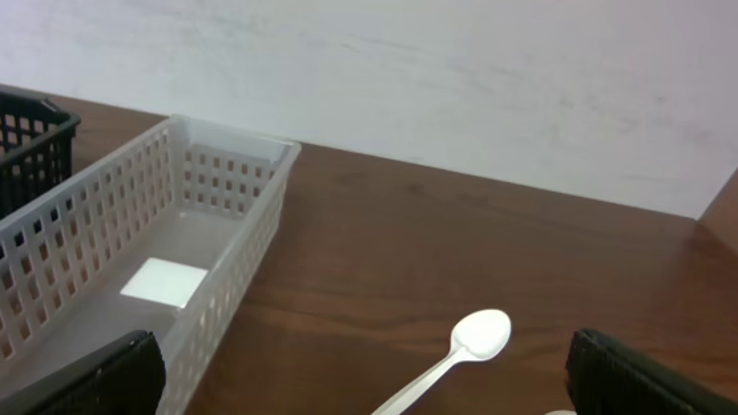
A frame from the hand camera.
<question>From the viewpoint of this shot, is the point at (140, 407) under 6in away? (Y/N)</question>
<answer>Y</answer>
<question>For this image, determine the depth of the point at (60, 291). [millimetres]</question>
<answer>273mm</answer>
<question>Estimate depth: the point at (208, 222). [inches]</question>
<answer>15.9in</answer>
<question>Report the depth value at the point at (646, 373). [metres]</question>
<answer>0.074m</answer>
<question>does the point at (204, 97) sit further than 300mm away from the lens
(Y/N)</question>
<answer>Y</answer>
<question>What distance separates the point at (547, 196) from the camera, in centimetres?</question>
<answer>63.6cm</answer>
